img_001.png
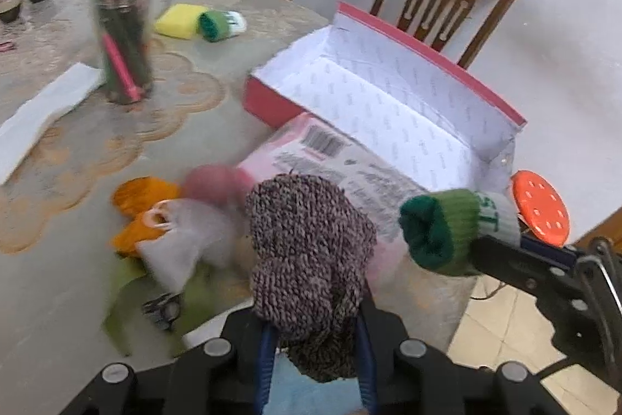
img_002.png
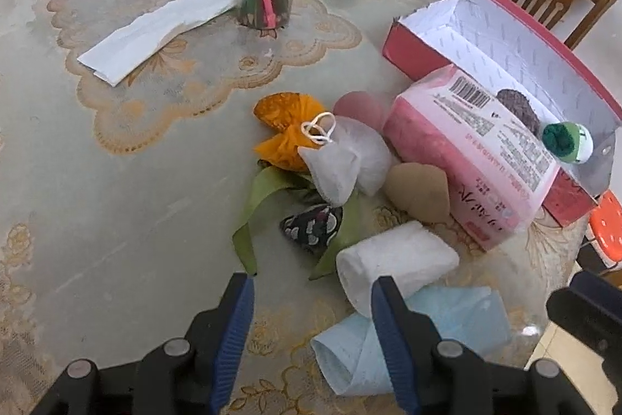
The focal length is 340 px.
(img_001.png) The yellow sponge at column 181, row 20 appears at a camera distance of 0.39 m.
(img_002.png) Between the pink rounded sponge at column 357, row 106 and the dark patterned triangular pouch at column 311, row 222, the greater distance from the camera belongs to the pink rounded sponge.
